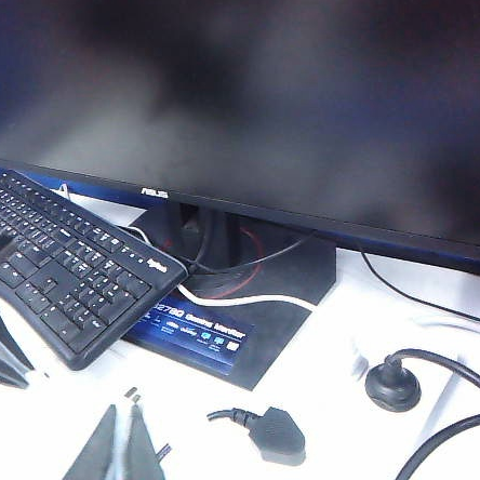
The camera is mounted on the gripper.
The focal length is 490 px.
Do you need to move left to be aligned with the black plug @ 276,436? Return a boolean. -> false
Do you need to move left to be aligned with the monitor? Return a boolean. -> false
Do you need to move left to be aligned with the black keyboard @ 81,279? Return a boolean. -> true
how far forward must the claw go to be level with the black plug @ 276,436
Answer in a sentence. -> The forward distance from the fingertips along the tool axis to the black plug @ 276,436 is 15.3 cm.
